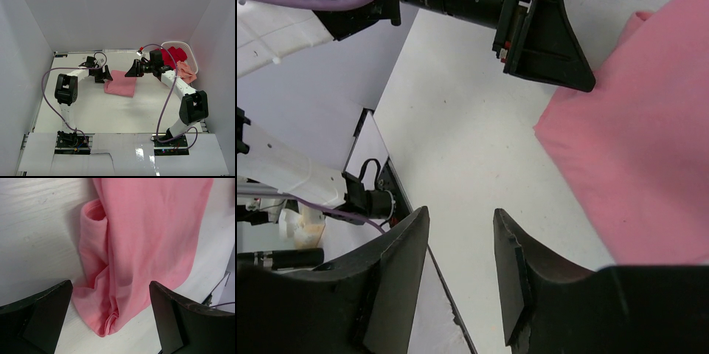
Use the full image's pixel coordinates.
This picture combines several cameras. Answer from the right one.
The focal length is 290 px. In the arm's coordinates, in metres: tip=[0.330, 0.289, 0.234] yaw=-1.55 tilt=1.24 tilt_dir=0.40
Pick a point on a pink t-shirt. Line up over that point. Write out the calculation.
Pink t-shirt: pixel (635, 169)
Spot straight below the gripper: (613, 225)
Gap right in the picture ≈ 0.028 m
Gap up in the picture ≈ 0.049 m
Picture right, in the arm's axes = (cos(yaw), sin(yaw)) = (cos(-1.55), sin(-1.55)) = (0.021, -1.000)
Picture up, in the arm's axes = (-sin(yaw), cos(yaw)) = (1.000, 0.021)
Move = gap right × picture right + gap up × picture up = 0.028 × (0.021, -1.000) + 0.049 × (1.000, 0.021) = (0.050, -0.027) m
Goal = tip + move = (0.330, 0.289) + (0.050, -0.027) = (0.380, 0.262) m
Distance to move = √(0.050² + (-0.027)²) = 0.057 m
Lined up before moving (within 0.02 m)? 0.057 ≥ 0.02, so no
